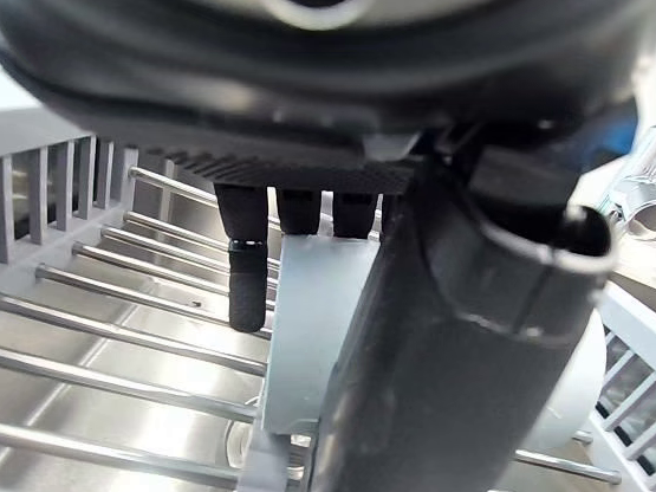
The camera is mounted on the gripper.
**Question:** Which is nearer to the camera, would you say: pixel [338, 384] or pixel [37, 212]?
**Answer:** Pixel [338, 384].

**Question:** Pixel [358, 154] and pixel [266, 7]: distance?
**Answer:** 2 centimeters.

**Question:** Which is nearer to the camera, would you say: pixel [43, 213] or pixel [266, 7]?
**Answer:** Pixel [266, 7].

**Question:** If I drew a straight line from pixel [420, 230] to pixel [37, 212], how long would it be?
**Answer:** 19 centimeters.

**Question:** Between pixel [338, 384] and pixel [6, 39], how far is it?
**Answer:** 7 centimeters.

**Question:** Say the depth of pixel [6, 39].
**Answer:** 5 centimeters.

